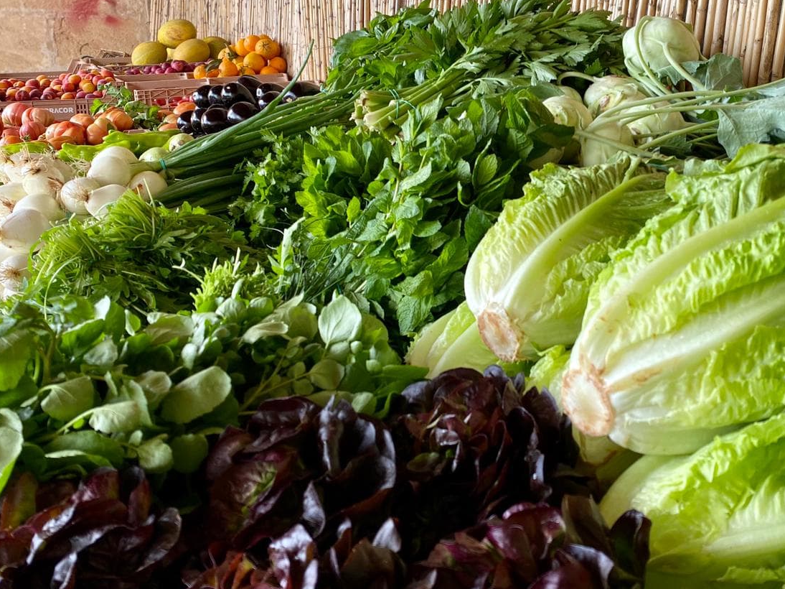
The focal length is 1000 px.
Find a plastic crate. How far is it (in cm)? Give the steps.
Position in the image: (191, 83)
Edges: (132, 92), (289, 77)
Size in pixels = √((289 - 132)² + (92 - 77)²) = 158 px
Actual size ≈ 42.0 cm
Depth = focal length × actual size / size in pixels = 1000 × 42.0 / 158 = 265.8 cm
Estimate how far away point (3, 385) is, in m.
0.724
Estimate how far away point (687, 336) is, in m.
0.730
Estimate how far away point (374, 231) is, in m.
1.048
